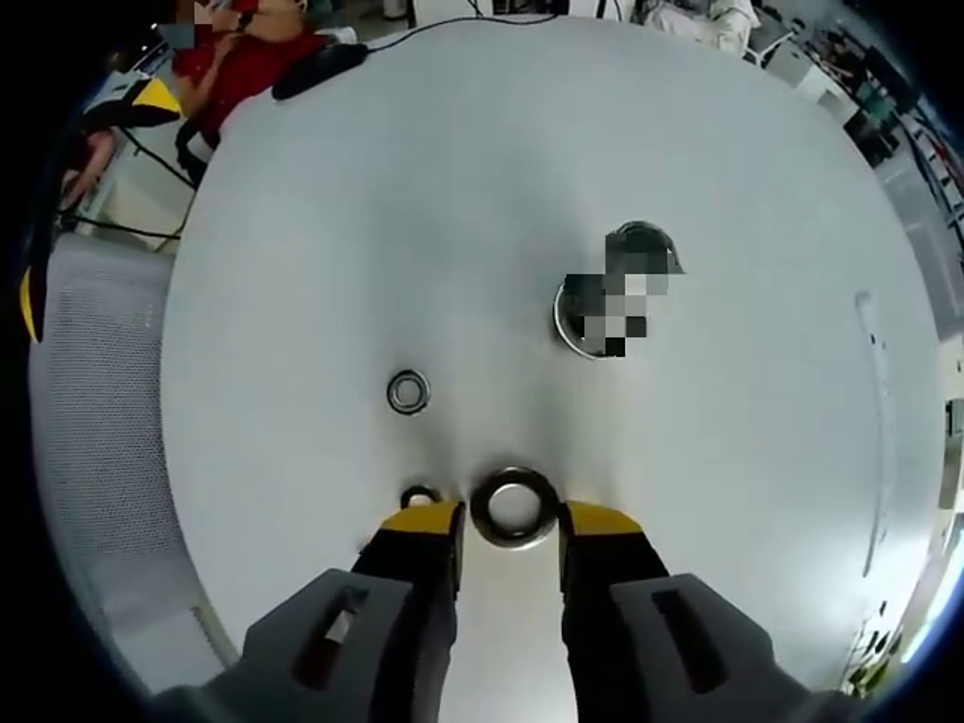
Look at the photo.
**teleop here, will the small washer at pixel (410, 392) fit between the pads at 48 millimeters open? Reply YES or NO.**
YES.

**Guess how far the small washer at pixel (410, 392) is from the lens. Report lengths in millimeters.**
134 millimeters.

